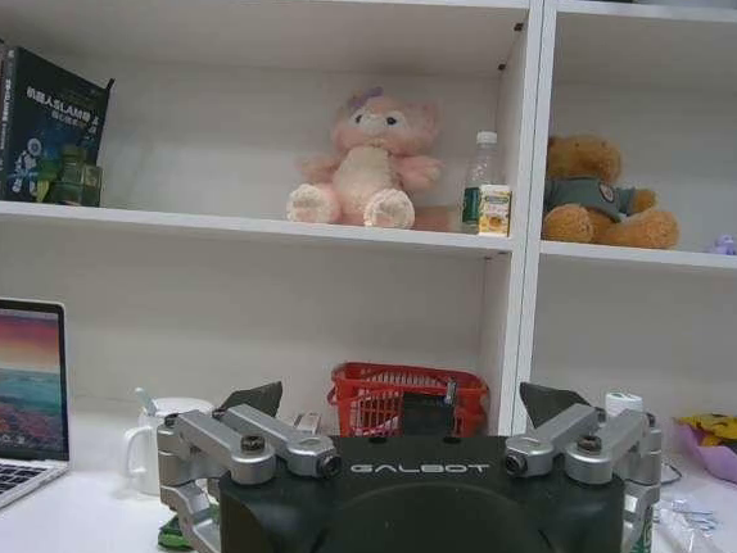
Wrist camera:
Operator: Please report the distance between the lens and point x=207, y=68. Give it in metres.
Robot: ~0.985 meters
Operator: So how far away from us is point x=521, y=418 in this picture? Give it in metres.
Robot: ~0.700 meters
Operator: Guess how far point x=351, y=220 is from the lens. Give it in metres.
Robot: ~0.821 meters
Operator: What depth would a depth sensor at the camera report for point x=471, y=89? Give it in metres.
Robot: ~0.950 meters
